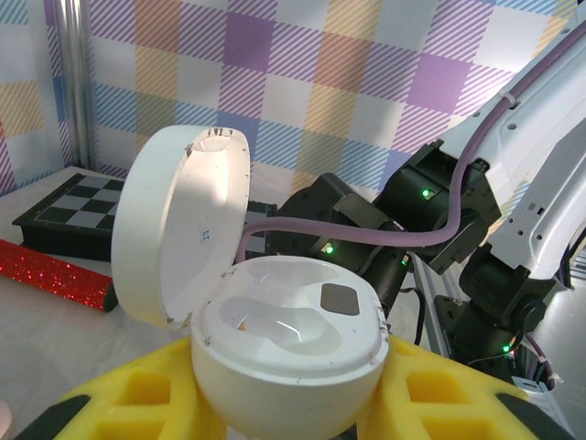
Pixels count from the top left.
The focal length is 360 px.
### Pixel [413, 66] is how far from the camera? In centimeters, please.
Roughly 63.4 centimeters from the viewpoint.

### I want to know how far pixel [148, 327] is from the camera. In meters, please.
About 0.415 meters.

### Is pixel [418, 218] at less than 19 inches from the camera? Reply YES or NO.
YES.

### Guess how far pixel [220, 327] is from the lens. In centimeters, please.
Its depth is about 6.6 centimeters.

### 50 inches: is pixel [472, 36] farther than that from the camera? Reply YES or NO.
NO.

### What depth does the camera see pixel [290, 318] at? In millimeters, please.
72 millimeters, roughly.

